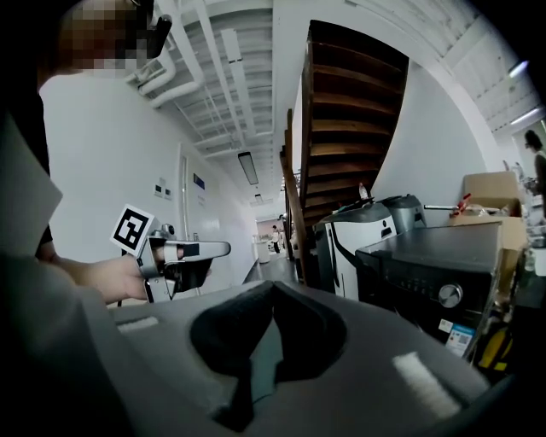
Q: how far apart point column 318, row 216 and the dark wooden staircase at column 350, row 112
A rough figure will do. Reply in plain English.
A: Straight line: 1.7 m.
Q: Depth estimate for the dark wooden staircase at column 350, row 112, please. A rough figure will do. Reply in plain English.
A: I'd estimate 1.0 m.
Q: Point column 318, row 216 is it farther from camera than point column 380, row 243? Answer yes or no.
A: Yes.
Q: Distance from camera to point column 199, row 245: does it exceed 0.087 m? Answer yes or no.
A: Yes.
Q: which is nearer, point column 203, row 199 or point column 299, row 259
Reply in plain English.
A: That's point column 203, row 199.
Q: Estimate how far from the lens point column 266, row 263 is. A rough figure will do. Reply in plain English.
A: Point column 266, row 263 sits about 4.2 m away.
